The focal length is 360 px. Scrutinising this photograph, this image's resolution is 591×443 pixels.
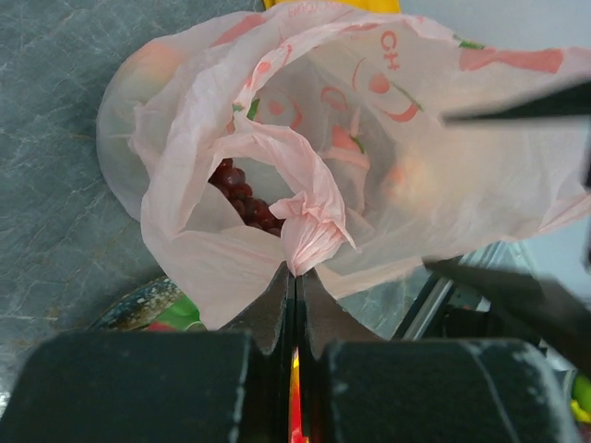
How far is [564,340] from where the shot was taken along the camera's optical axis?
0.548 ft

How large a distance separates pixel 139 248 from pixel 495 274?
0.934 feet

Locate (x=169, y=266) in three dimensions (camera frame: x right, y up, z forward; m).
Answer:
(-0.072, -0.024, 0.198)

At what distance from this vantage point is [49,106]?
0.952ft

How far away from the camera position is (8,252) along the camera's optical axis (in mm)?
268

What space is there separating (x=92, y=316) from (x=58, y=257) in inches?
2.17

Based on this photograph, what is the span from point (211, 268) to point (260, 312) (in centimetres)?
10.5

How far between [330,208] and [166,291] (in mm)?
222

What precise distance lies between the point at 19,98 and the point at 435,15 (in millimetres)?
584

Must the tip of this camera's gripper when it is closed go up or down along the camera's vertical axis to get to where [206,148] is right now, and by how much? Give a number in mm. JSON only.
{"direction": "up", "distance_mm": 60}

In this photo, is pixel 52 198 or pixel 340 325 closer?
pixel 340 325

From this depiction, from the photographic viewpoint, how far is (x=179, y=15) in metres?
0.361

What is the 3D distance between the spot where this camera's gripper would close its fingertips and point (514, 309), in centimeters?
12.2

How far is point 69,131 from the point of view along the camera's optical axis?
0.974 feet

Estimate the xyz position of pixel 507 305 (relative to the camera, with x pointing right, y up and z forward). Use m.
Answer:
(0.109, -0.044, 0.190)

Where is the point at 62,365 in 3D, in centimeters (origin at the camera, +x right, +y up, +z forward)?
(-2.1, -1.3, 3.2)

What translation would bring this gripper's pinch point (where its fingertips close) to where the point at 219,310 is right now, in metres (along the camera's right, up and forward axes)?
(-0.040, -0.026, 0.034)

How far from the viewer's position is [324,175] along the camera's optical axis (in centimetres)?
15.7

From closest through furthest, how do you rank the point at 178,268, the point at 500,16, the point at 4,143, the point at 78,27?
1. the point at 178,268
2. the point at 4,143
3. the point at 78,27
4. the point at 500,16

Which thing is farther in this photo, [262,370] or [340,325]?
[340,325]

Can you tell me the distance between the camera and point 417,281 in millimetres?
547

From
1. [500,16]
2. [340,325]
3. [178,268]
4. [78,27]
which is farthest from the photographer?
[500,16]

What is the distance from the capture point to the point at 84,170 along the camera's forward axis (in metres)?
0.301

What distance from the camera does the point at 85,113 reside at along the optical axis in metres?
0.305

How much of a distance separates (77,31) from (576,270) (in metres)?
0.891

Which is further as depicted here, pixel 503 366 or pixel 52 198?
pixel 52 198

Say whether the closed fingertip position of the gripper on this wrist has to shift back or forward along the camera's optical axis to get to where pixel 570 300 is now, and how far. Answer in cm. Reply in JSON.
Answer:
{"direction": "forward", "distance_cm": 5.4}
